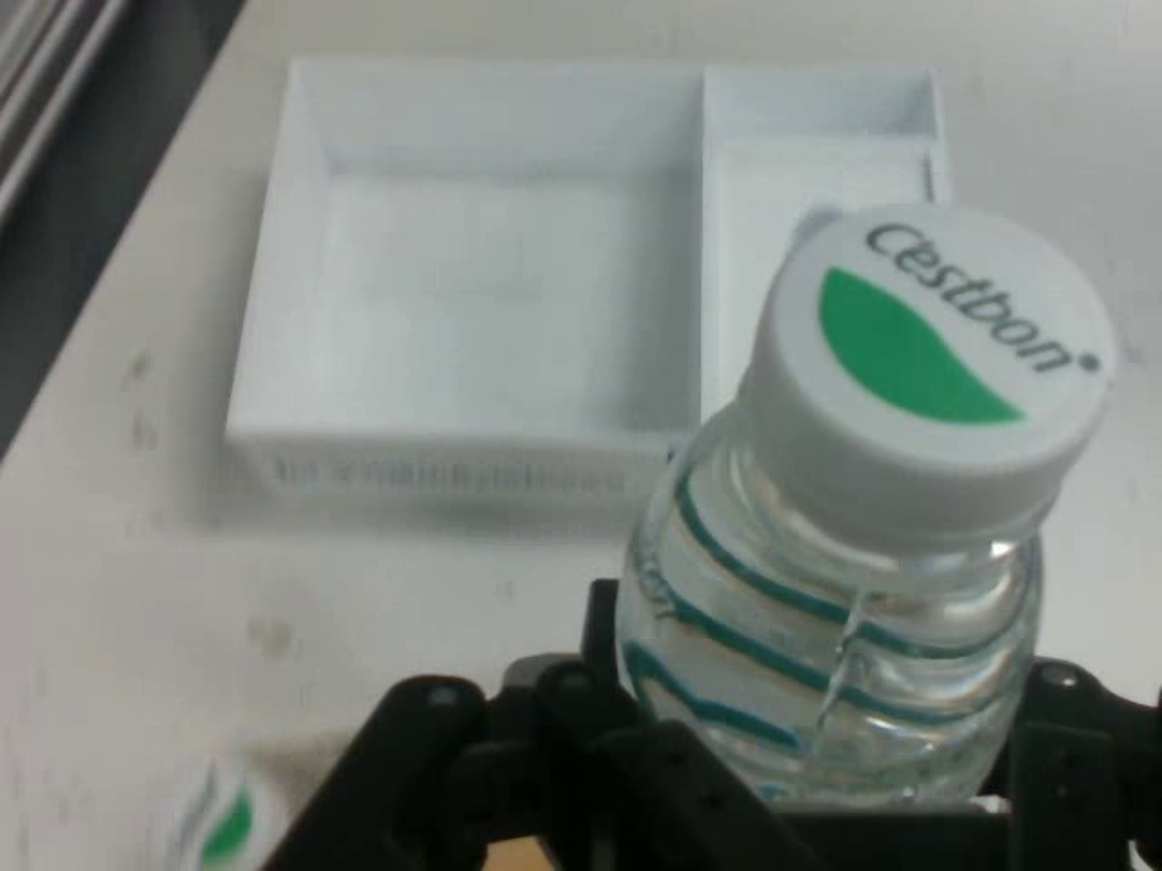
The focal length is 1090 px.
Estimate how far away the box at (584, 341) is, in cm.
49.9
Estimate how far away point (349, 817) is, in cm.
10.8
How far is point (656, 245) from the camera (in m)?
0.544
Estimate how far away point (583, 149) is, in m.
0.547
